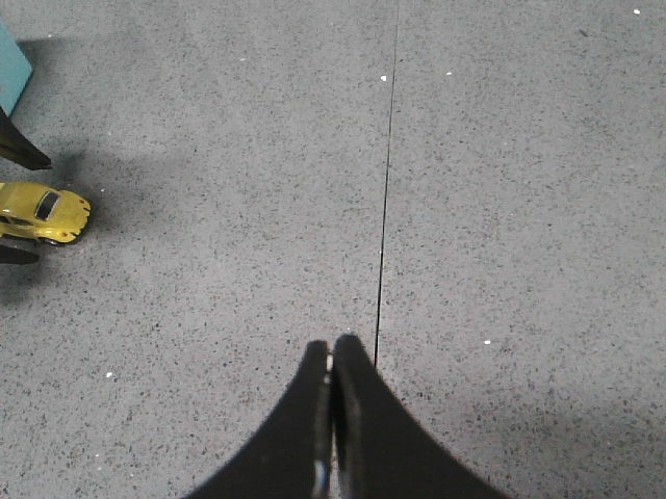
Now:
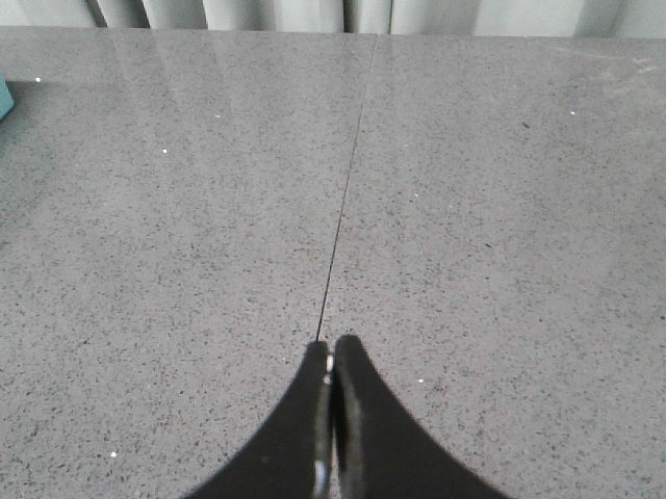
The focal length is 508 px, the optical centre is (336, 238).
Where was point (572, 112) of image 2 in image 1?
[637, 11]
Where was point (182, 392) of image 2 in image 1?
[257, 369]
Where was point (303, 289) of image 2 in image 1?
[358, 253]
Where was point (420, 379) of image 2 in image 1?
[487, 341]
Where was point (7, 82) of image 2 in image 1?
[19, 43]
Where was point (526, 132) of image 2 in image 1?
[584, 42]
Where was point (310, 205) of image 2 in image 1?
[354, 157]
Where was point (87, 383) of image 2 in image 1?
[168, 364]
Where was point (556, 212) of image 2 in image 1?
[622, 140]
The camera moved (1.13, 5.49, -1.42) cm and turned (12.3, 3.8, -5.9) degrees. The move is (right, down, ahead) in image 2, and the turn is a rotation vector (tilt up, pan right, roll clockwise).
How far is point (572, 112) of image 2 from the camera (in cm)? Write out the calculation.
Same point in image 1: (637, 11)
Lens distortion: small
Corrected for the turn = (637, 11) rotated by (-12.3, -3.8, 5.9) degrees = (591, 164)
Disparity in y = 164 - 112 = 52 px
Pixels from centre = 164 - 238 = -74 px
Depth = (focal length · move down - pixels from centre · move ahead) / disparity = (508 · 5.49 - (-74) · (-1.42)) / 52 = (2788.92 - 105.08) / 52 = 2683.84 / 52 = 51.6 cm
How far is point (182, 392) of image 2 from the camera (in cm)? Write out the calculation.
Same point in image 1: (257, 369)
Lens distortion: small
Corrected for the turn = (257, 369) rotated by (-12.3, -3.8, 5.9) degrees = (194, 485)
Disparity in y = 485 - 392 = 93 px
Pixels from centre = 485 - 238 = 247 px
Depth = (focal length · move down - pixels from centre · move ahead) / disparity = (508 · 5.49 - 247 · (-1.42)) / 93 = (2788.92 - (-350.74)) / 93 = 3139.66 / 93 = 33.8 cm
